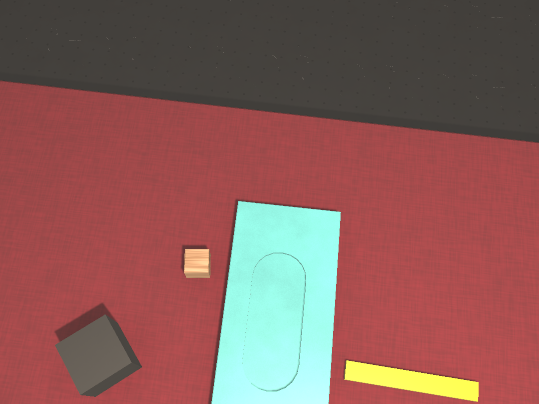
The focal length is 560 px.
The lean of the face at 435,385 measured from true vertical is 90 degrees.
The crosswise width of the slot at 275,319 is 42 mm.
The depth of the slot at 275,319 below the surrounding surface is 3 mm.
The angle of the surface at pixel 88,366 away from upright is 90 degrees.
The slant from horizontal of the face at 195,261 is 0 degrees.
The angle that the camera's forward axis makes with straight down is 21 degrees.
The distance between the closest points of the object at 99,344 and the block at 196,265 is 63 mm.
